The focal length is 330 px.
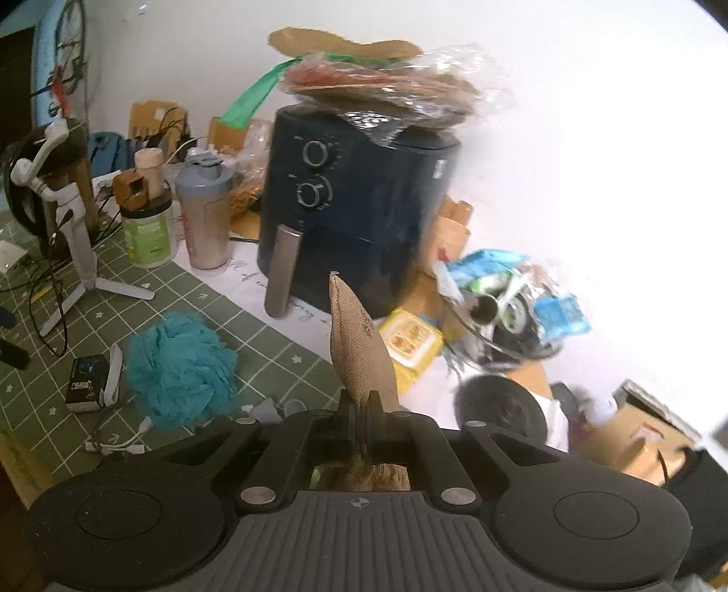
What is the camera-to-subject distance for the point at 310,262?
46.9cm

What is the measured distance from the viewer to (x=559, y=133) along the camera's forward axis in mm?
496

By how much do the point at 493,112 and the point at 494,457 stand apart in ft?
1.619

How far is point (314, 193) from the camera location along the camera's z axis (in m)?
0.395

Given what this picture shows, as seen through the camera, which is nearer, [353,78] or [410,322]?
[353,78]

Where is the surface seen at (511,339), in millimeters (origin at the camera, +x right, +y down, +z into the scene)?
(201, 29, 420)

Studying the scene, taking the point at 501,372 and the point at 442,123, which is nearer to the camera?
the point at 442,123

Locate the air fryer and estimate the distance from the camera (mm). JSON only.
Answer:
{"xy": [365, 204], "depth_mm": 396}

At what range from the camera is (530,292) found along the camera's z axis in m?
0.475

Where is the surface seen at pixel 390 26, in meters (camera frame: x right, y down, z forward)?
(0.069, -0.634, 0.542)

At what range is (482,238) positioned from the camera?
0.690 metres

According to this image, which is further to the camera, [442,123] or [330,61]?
[442,123]

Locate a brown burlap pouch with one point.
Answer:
(359, 346)

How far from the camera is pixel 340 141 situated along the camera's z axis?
0.352 m

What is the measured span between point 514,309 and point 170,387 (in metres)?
0.447

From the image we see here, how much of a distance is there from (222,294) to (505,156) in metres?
0.582

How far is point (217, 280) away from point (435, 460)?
0.535 m

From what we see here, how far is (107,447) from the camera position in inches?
11.34

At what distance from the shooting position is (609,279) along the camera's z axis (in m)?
0.575
